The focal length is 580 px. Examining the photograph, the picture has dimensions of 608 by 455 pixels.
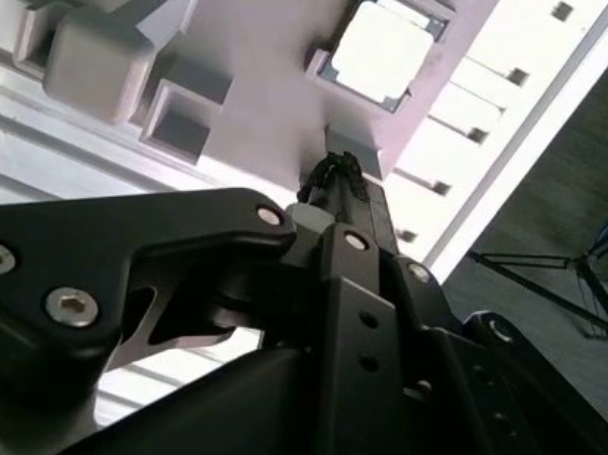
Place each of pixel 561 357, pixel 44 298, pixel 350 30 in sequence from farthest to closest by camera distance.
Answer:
pixel 561 357 > pixel 350 30 > pixel 44 298

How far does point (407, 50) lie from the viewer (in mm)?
302

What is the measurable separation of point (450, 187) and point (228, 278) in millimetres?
284

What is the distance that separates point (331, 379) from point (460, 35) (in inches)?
10.92

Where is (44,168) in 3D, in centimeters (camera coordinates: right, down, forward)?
(-16.2, -3.7, 36.4)

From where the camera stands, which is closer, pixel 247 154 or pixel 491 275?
pixel 247 154

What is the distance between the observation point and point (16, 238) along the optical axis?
0.264ft

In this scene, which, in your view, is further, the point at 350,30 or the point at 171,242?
the point at 350,30

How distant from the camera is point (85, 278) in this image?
0.261 feet

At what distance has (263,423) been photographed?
0.246ft

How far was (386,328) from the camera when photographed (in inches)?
3.75

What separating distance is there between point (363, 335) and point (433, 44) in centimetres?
25.4

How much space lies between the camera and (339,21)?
1.020ft

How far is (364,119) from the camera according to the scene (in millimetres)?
340

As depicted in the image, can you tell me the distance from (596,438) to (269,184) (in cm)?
28.6

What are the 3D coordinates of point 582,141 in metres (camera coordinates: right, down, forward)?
(0.598, -0.184, 1.245)

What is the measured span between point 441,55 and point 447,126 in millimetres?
47

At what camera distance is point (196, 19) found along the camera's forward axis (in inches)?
12.25

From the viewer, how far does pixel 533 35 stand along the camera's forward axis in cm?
31.9

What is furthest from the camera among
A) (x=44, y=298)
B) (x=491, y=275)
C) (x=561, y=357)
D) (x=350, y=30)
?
(x=561, y=357)

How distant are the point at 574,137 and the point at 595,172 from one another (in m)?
0.108

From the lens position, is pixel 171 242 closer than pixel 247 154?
Yes

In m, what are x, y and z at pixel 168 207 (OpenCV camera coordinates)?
(-0.024, -0.003, 0.103)
